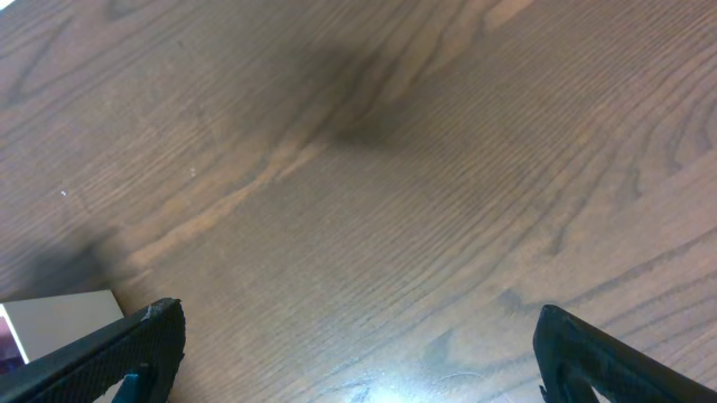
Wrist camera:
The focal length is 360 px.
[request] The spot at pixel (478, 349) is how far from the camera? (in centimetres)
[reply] ~27.9 cm
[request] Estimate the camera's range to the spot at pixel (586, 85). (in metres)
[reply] ~0.297 m
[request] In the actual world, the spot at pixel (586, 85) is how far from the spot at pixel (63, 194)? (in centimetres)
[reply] ~48.4 cm
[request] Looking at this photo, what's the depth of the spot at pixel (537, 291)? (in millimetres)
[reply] ~279 mm
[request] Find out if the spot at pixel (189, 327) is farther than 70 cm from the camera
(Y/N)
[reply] N
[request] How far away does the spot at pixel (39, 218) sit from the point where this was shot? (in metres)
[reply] ~0.347 m
